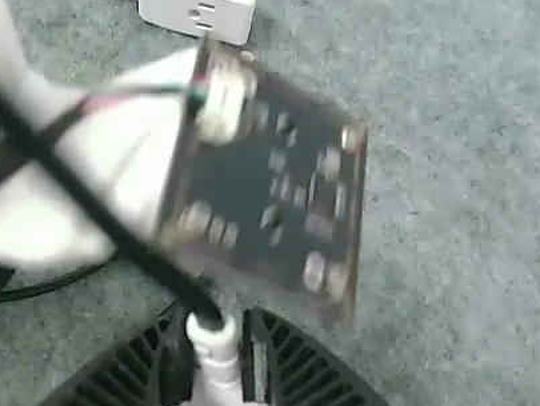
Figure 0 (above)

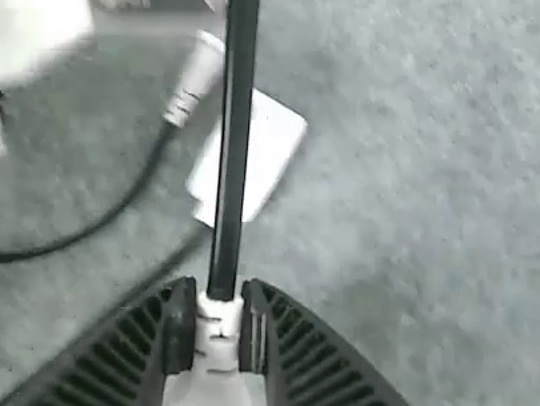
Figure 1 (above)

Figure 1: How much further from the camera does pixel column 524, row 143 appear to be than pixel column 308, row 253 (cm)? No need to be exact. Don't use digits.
four centimetres
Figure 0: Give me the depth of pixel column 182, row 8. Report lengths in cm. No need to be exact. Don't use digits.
twenty-eight centimetres
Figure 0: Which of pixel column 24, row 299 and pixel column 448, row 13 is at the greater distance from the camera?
pixel column 448, row 13
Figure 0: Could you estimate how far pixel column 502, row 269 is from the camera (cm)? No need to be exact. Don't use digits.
twenty-eight centimetres
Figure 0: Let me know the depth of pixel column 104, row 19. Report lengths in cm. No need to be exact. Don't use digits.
twenty-seven centimetres
